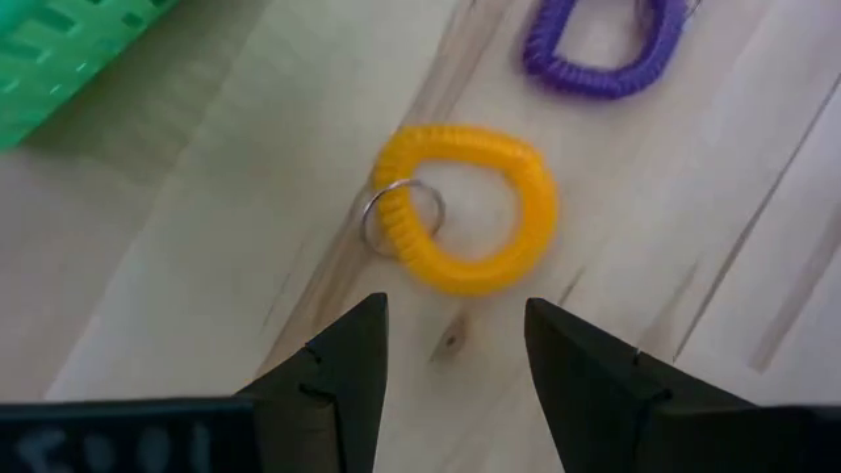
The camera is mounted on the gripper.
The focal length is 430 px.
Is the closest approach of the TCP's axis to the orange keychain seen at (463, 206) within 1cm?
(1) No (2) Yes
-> (1) No
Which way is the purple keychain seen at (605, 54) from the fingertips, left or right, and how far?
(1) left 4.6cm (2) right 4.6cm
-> (2) right 4.6cm
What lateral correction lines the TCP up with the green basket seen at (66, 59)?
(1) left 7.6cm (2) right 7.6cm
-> (1) left 7.6cm
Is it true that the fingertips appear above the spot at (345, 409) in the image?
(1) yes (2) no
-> (1) yes
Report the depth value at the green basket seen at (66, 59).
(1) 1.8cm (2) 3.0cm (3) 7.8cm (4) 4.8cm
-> (3) 7.8cm
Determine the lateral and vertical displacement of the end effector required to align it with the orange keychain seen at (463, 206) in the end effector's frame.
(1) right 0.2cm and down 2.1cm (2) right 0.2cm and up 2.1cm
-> (2) right 0.2cm and up 2.1cm
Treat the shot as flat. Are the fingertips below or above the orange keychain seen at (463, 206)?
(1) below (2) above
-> (1) below
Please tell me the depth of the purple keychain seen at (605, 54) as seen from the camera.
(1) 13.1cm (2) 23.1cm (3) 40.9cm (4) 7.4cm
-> (1) 13.1cm
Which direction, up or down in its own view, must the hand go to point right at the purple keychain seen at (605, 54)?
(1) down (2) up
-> (2) up
